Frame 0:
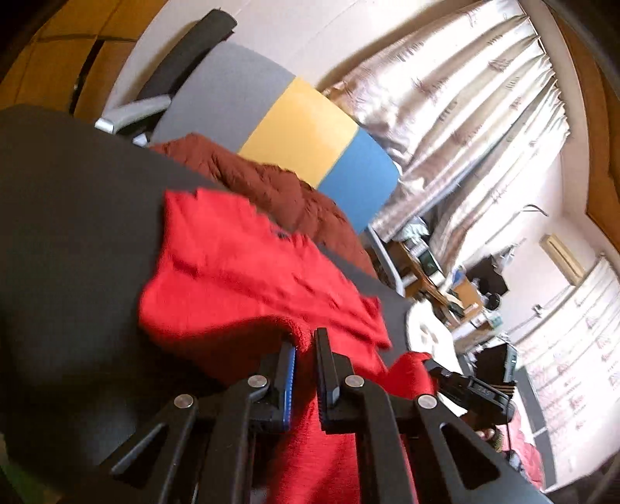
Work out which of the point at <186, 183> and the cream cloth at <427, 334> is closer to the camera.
the point at <186, 183>
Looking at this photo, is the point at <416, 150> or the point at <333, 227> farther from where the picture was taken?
the point at <416, 150>
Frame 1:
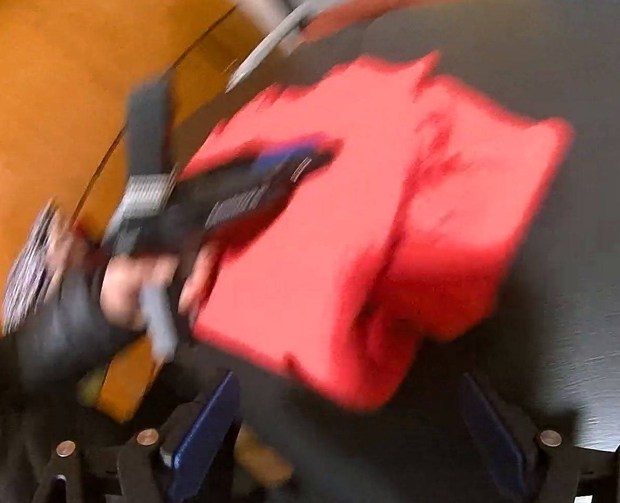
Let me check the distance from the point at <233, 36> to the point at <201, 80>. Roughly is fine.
approx. 31 cm
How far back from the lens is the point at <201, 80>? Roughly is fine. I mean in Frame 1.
approx. 122 cm
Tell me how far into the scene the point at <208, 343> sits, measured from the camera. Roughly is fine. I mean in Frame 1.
approx. 28 cm
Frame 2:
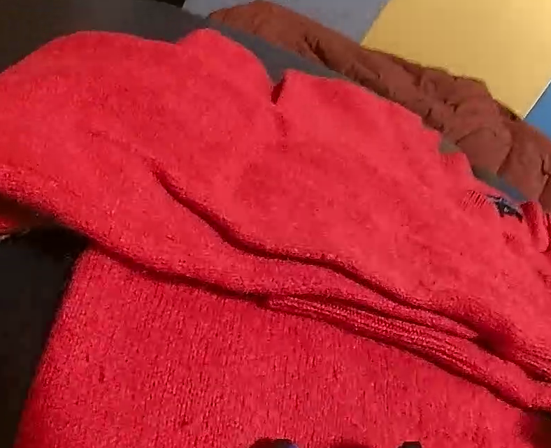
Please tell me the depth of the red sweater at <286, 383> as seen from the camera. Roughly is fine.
approx. 13 cm
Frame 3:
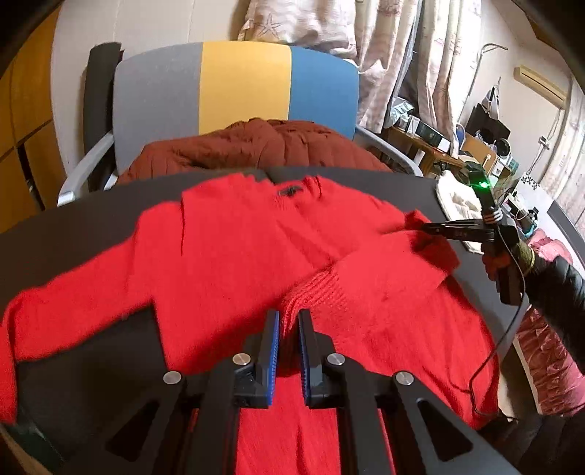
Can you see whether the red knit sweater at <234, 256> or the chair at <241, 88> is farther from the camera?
the chair
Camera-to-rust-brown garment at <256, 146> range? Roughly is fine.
approx. 58 cm
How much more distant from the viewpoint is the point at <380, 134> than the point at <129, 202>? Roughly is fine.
approx. 97 cm
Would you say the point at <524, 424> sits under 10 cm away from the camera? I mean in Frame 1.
yes
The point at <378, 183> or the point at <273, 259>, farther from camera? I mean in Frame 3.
the point at <378, 183>
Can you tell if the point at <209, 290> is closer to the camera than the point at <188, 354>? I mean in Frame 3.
no
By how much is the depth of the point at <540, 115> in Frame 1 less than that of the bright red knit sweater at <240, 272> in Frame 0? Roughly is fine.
15 cm
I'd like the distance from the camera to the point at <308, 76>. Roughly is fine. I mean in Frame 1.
approx. 44 cm
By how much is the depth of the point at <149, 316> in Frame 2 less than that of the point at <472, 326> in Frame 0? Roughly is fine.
191 cm
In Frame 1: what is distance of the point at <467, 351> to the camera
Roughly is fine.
approx. 13 cm
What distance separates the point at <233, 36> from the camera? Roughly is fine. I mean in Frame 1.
approx. 128 cm
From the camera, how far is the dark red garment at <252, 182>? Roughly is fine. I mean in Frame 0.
approx. 67 cm
